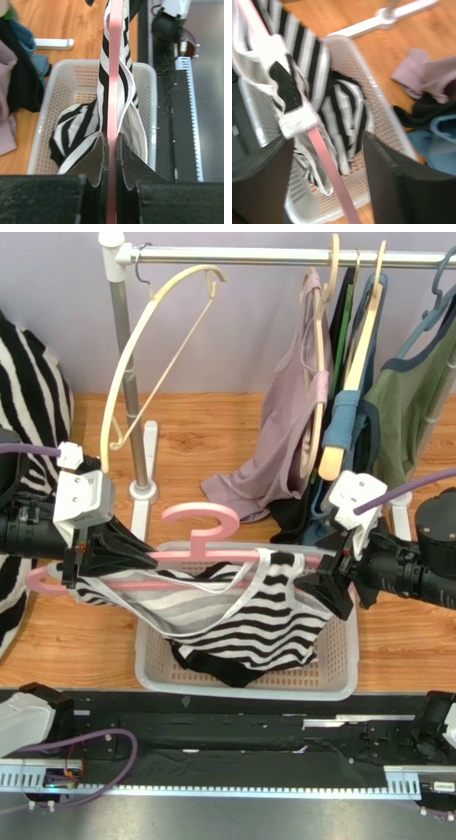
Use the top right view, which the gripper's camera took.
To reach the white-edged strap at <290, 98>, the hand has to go left.
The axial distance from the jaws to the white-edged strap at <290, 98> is 1cm.
